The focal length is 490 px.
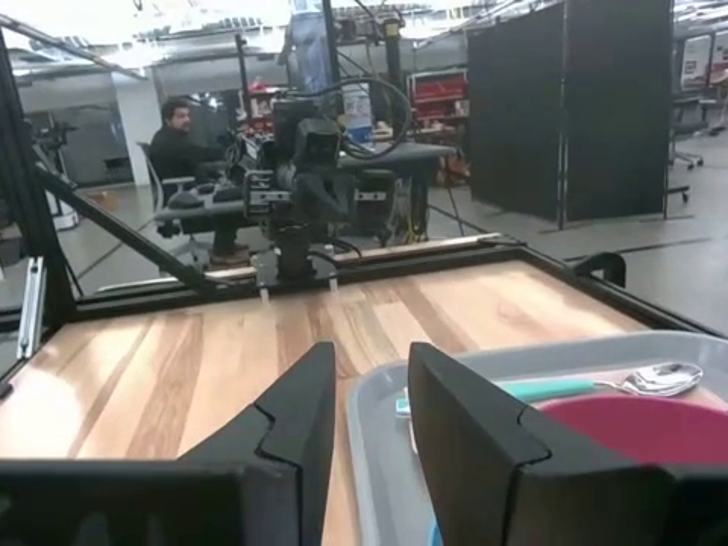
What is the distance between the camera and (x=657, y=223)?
4036 millimetres

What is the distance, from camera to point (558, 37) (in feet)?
12.180

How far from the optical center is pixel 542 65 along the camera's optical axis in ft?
12.867

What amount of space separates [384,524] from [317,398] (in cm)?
27.7

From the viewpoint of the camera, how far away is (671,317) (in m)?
0.539

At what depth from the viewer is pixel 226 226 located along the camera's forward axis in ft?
4.159

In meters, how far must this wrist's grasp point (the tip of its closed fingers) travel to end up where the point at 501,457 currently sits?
0.049

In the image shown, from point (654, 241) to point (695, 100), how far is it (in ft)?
7.838

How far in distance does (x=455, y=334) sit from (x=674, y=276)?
2963mm

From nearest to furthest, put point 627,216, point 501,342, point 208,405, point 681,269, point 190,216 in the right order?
1. point 208,405
2. point 501,342
3. point 190,216
4. point 681,269
5. point 627,216

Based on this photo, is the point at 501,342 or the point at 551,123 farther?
the point at 551,123

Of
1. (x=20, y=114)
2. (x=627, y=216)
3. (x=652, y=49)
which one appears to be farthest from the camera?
(x=627, y=216)

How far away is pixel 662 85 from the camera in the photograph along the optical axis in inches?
149.24

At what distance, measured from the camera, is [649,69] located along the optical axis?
3.753 meters

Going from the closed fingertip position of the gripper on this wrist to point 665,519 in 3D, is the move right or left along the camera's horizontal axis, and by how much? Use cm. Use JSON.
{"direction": "right", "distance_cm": 2.1}

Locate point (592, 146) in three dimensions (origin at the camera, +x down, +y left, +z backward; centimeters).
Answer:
(-97.5, -174.7, -393.1)

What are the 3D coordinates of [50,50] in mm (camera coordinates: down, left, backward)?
(-1908, 2688, -4008)

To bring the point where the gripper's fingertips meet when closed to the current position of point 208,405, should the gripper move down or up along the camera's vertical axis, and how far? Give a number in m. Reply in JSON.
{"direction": "down", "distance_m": 0.110}

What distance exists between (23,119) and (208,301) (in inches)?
14.10

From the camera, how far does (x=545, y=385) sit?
44.2 centimetres

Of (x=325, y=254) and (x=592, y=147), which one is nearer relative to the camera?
(x=325, y=254)

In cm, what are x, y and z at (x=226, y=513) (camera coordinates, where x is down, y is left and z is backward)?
(1.8, 1.0, -3.6)

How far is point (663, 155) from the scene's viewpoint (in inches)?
155.75

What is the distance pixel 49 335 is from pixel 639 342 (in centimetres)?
74.1

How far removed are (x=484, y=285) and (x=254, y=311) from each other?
334 mm

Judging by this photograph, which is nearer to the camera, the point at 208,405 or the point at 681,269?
the point at 208,405

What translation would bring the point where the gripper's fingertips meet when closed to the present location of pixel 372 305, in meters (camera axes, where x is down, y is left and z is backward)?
(0.026, -0.008, -0.579)
